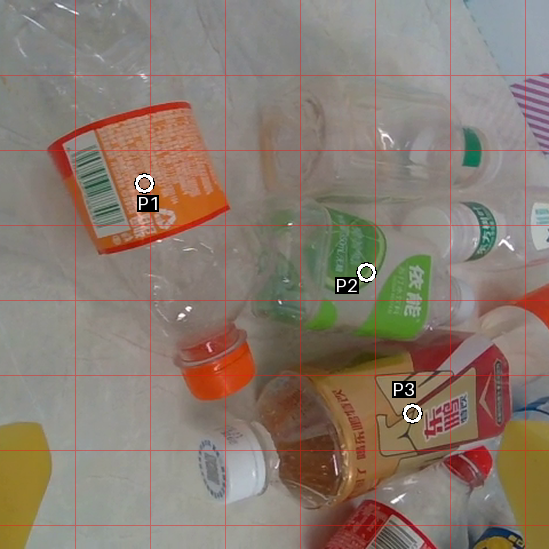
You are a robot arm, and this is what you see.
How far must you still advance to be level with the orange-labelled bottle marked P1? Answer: 7.5 cm.
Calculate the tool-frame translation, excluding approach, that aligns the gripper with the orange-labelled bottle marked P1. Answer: Move 4.1 cm to the left and 3.6 cm up to align with the orange-labelled bottle marked P1.
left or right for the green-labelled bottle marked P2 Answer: Going by the photo, right.
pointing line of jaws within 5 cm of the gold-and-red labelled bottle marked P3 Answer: No
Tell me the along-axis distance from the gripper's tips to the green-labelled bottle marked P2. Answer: 11.6 cm or so.
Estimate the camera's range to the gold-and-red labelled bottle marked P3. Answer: That's 21.0 cm.
